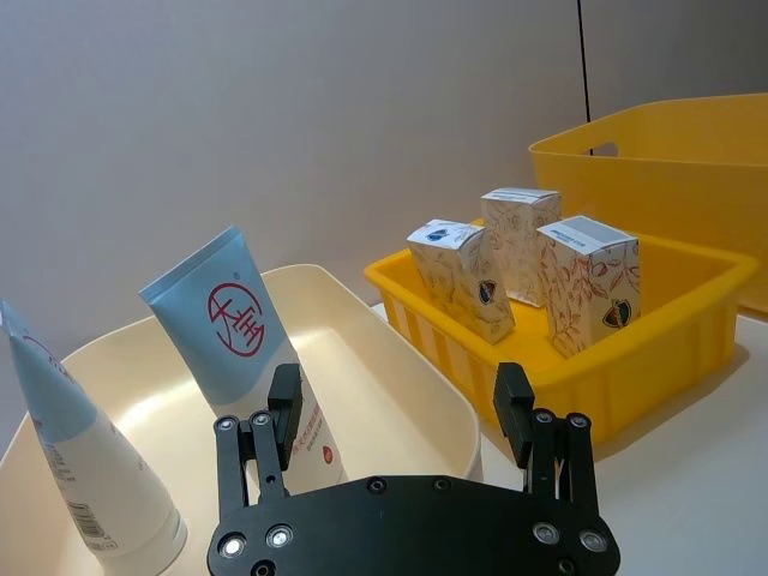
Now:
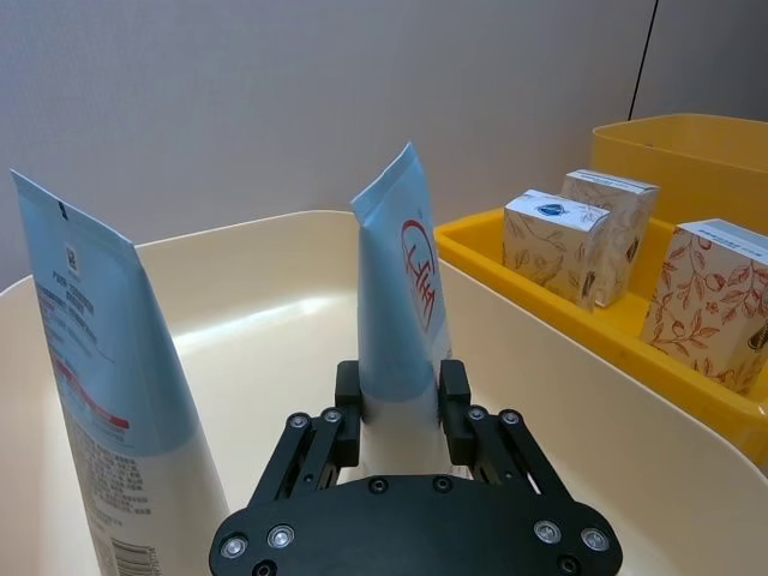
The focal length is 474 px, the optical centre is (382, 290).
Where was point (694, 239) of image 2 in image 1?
[547, 239]
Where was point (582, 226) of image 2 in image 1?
[453, 245]
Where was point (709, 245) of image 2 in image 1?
[554, 243]
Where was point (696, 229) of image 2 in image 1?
[549, 230]
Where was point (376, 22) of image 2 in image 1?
[296, 115]
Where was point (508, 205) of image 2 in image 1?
[409, 237]
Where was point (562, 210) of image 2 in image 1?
[444, 234]
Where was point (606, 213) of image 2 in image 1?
[481, 229]
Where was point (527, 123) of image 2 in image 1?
[469, 153]
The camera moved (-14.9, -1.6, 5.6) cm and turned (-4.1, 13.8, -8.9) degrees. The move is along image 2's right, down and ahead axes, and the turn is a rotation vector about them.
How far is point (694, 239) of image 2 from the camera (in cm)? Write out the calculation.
Same point in image 1: (547, 239)
Lens distortion: small
With the camera's turn undone = (547, 239) rotated by (4.1, -13.8, 8.9) degrees = (436, 224)
Disparity in x = 436 − 694 = -258 px
Pixels from centre = 436 − 382 = 54 px
Depth = (focal length × move right − pixels from centre × move ahead) ÷ disparity = (474 × (-14.9) − 54 × 5.6) ÷ (-258) = (-7062.6 − 302.4) ÷ (-258) = -7365 ÷ (-258) = 28.5 cm
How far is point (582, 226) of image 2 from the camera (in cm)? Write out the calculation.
Same point in image 1: (453, 245)
Lens distortion: small
With the camera's turn undone = (453, 245) rotated by (4.1, -13.8, 8.9) degrees = (347, 214)
Disparity in x = 347 − 582 = -235 px
Pixels from centre = 347 − 382 = -35 px
Depth = (focal length × move right − pixels from centre × move ahead) ÷ disparity = (474 × (-14.9) − (-35) × 5.6) ÷ (-235) = (-7062.6 − (-196)) ÷ (-235) = -6866.6 ÷ (-235) = 29.2 cm
